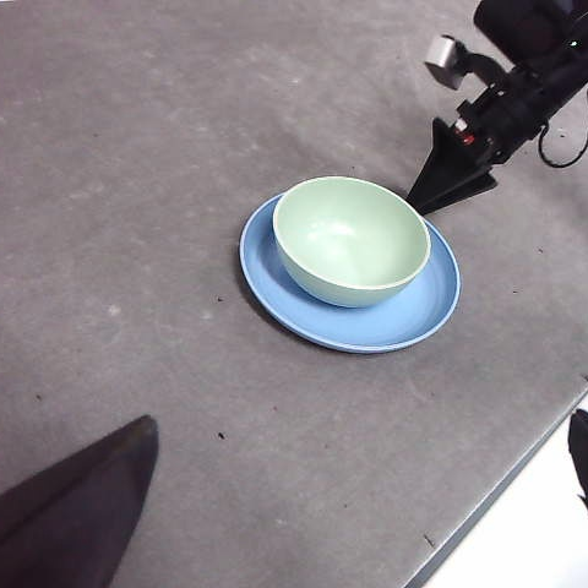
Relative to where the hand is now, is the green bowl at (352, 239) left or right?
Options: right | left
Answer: left
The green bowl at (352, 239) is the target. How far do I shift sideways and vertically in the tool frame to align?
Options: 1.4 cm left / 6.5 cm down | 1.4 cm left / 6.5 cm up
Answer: 1.4 cm left / 6.5 cm down
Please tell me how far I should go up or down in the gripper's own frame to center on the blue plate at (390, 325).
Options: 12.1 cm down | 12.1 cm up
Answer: 12.1 cm down
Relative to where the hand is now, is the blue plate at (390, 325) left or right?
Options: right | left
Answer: right
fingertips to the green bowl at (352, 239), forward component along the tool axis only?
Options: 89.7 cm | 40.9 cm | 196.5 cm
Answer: 40.9 cm
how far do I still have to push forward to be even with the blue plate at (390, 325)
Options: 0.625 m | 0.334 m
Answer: 0.334 m
